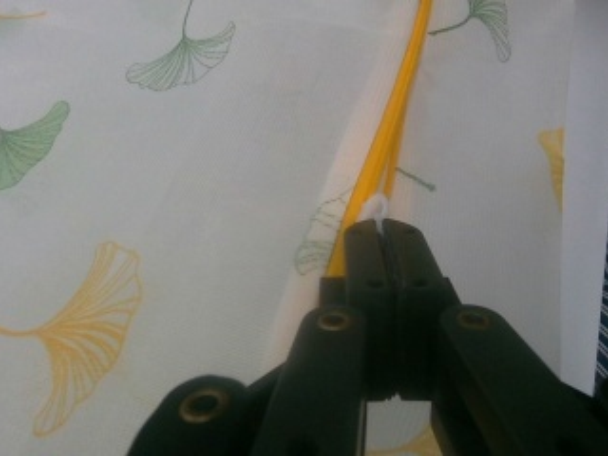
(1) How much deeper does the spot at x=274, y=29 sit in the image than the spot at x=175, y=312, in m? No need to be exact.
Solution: 0.07 meters.
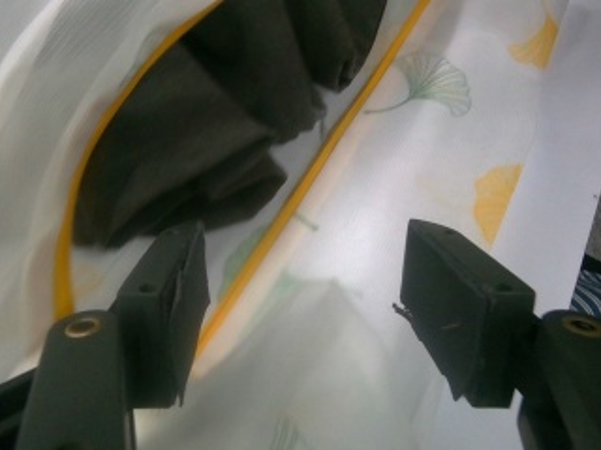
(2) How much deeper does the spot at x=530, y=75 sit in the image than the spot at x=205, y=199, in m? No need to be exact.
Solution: 0.07 meters.
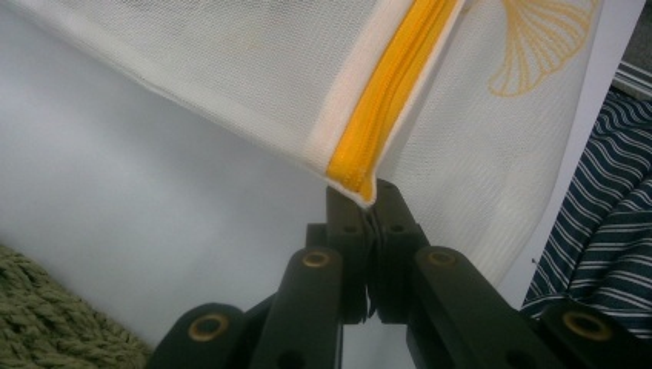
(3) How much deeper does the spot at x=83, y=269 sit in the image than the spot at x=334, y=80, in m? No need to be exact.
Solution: 0.03 meters.
